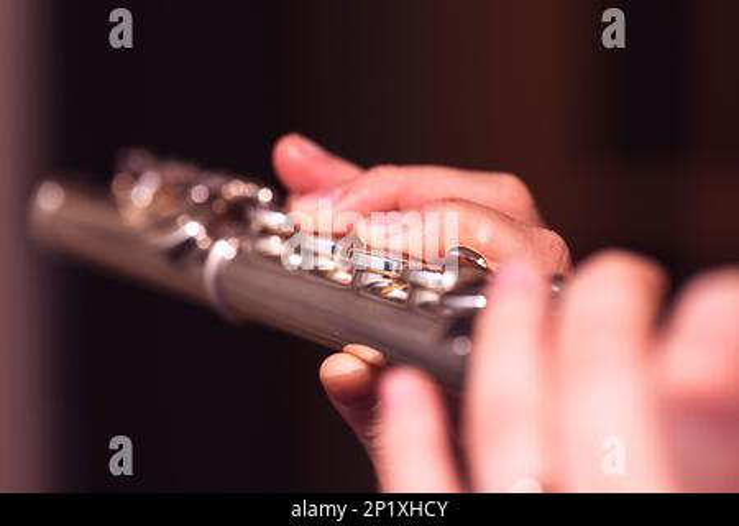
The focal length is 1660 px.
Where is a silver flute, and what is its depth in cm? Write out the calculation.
Pixel: (266, 262)
Edge pixels: (36, 193), (470, 327)
Apparent size = √((470 - 36)² + (327 - 193)²) = 454 px
Real size ≈ 21.0 cm
Depth = focal length × real size / apparent size = 1660 × 21.0 / 454 = 76.8 cm
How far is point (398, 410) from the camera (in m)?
0.534
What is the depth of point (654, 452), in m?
0.488
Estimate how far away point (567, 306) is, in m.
0.508
